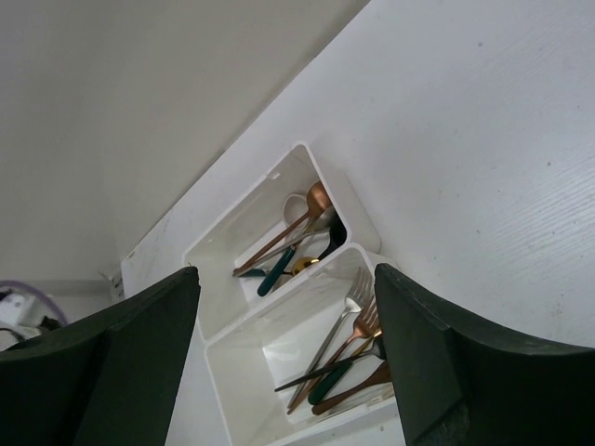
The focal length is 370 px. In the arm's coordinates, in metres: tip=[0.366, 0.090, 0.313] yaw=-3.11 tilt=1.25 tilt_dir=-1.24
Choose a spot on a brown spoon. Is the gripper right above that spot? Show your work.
Brown spoon: pixel (381, 376)
Spot straight below the gripper: (487, 299)
Error right in the picture: about -0.117 m
Error up in the picture: about -0.078 m
Picture right, in the arm's axes = (cos(yaw), sin(yaw)) = (cos(-3.11), sin(-3.11)) = (-1.000, -0.032)
Picture up, in the arm's axes = (-sin(yaw), cos(yaw)) = (0.032, -1.000)
Move = error right * picture right + error up * picture up = -0.117 * (-1.000, -0.032) + (-0.078) * (0.032, -1.000) = (0.115, 0.082) m
New position = tip + move = (0.366, 0.090) + (0.115, 0.082) = (0.481, 0.172) m
Length of the move = sqrt(0.115^2 + 0.082^2) = 0.141 m
Lined up (within 0.02 m)? 0.141 >= 0.02, so no
